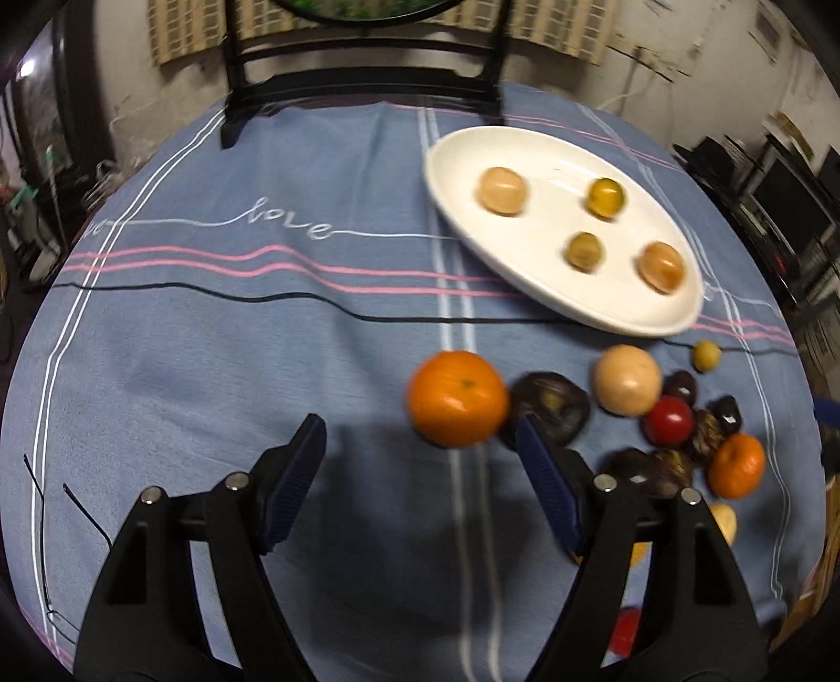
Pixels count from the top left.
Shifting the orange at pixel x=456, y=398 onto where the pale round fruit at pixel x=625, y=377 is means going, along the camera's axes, 99 millimeters right, 2 millimeters up and 21 millimeters forward.
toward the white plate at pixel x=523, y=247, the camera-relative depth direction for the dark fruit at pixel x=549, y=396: farther
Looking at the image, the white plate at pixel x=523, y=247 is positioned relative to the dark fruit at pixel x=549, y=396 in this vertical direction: up.
